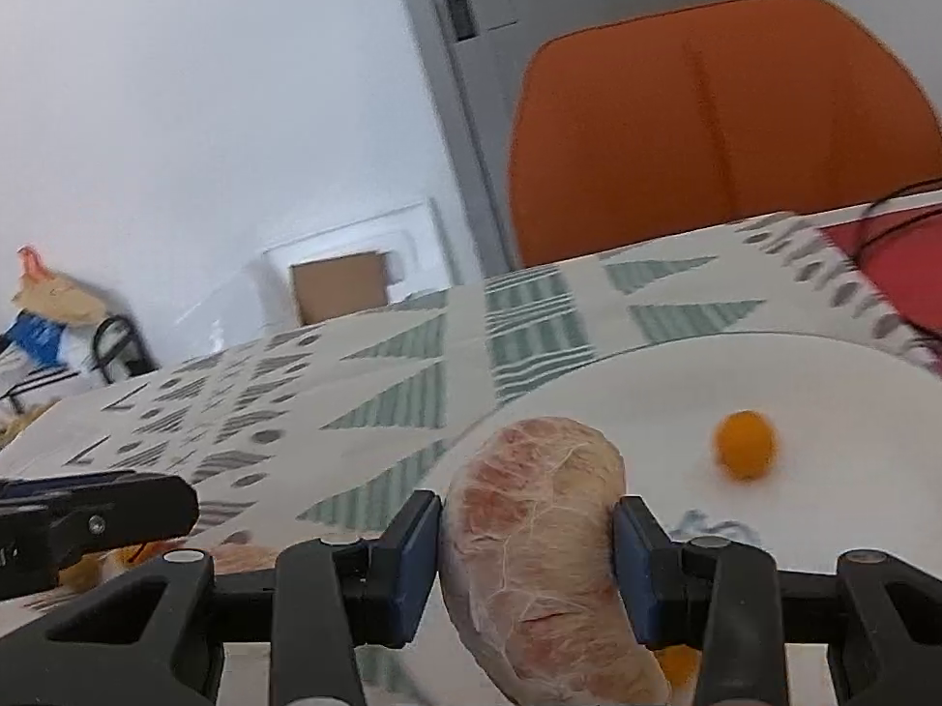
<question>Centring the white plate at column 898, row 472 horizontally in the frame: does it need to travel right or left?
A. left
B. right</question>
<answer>A.</answer>
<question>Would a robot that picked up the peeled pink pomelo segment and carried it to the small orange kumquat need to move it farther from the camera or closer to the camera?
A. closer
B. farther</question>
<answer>B.</answer>
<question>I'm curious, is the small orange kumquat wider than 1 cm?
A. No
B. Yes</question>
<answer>B.</answer>
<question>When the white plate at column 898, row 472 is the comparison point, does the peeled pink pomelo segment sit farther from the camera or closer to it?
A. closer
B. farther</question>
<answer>A.</answer>
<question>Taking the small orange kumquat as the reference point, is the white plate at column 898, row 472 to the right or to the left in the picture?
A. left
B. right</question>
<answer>B.</answer>
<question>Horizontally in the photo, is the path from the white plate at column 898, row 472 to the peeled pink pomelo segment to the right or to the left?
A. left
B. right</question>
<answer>A.</answer>
